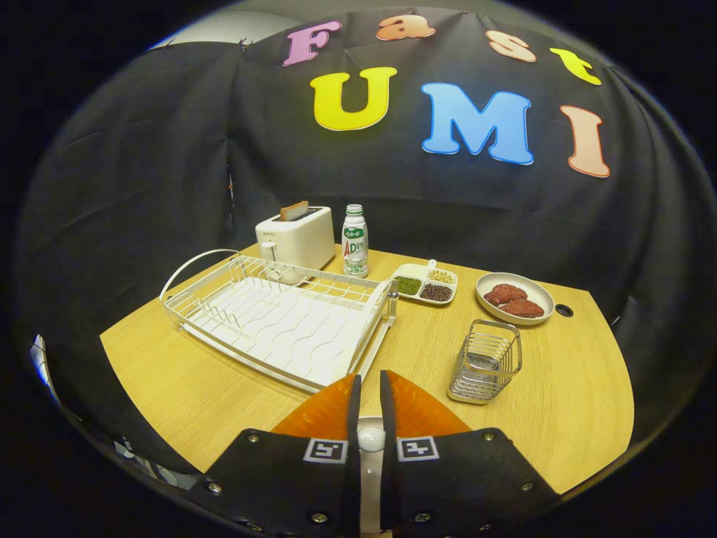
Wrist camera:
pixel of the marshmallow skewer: Marshmallow skewer not found.
pixel of the basket: (485, 360)
nearest to cam (point (425, 304)|point (303, 396)): Point (303, 396).
lens-to-toaster distance: 0.516 m.
the table at (204, 388) range from camera: 0.279 m.
point (424, 227) ↔ point (423, 155) distance: 0.268 m.
camera-to-bowl at (514, 297) distance: 0.482 m.
